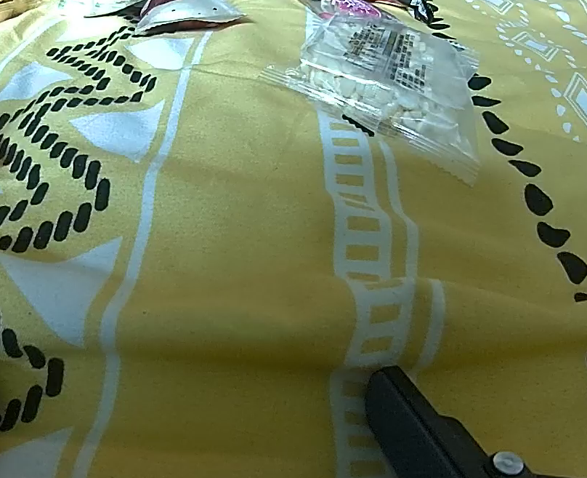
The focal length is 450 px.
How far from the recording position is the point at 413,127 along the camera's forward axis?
0.556ft

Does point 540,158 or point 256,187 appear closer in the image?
point 256,187

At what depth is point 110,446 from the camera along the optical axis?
81 mm

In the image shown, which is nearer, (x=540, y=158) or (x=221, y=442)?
(x=221, y=442)

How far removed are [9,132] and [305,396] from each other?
0.466 ft

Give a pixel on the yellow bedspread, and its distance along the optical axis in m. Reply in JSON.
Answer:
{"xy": [220, 305], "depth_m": 0.106}

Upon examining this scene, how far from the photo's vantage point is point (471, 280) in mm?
132

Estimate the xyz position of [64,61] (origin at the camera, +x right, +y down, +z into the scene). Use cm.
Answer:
(-10.9, -9.0, 18.7)

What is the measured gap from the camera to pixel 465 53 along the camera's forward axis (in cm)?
25.9

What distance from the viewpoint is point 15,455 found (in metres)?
0.074

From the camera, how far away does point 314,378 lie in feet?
0.337

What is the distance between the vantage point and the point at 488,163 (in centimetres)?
18.0

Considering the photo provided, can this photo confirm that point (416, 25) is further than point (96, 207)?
Yes

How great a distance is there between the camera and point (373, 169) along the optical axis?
0.159 metres

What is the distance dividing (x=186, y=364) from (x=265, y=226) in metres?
0.049

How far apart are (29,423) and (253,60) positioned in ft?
0.587

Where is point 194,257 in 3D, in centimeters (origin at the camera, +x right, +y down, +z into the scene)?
(-2.7, 0.5, 11.9)

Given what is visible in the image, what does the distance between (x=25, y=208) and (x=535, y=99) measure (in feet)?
0.887
